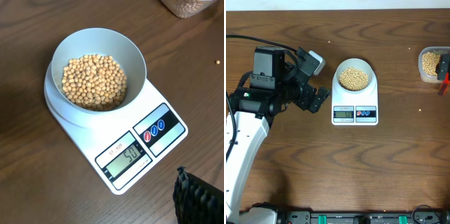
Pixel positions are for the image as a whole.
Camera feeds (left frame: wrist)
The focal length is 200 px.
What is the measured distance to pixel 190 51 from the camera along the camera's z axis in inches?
15.45

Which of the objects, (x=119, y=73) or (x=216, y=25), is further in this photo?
(x=216, y=25)

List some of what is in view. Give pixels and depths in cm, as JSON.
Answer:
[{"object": "white scale", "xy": [135, 149], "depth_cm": 29.6}, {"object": "bowl", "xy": [98, 76], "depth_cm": 28.4}]

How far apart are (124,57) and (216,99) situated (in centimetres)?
18.6

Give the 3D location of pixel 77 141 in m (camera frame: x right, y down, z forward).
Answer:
(-0.049, 0.041, 0.279)

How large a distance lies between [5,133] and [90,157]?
0.13m

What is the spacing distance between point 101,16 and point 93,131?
229 mm

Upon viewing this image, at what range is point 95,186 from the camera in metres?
0.29

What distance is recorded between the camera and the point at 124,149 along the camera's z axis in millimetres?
292

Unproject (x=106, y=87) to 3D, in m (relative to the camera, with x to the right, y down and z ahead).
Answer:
(-0.008, -0.035, 0.287)

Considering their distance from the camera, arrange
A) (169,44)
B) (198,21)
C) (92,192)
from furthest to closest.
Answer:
(198,21), (169,44), (92,192)

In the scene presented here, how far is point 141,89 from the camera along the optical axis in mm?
252

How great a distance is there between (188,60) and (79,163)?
268 millimetres

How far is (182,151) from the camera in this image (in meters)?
0.33

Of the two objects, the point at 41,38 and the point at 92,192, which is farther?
the point at 41,38

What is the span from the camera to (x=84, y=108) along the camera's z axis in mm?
268

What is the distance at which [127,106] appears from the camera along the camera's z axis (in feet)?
0.79

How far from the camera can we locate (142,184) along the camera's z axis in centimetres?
30.1
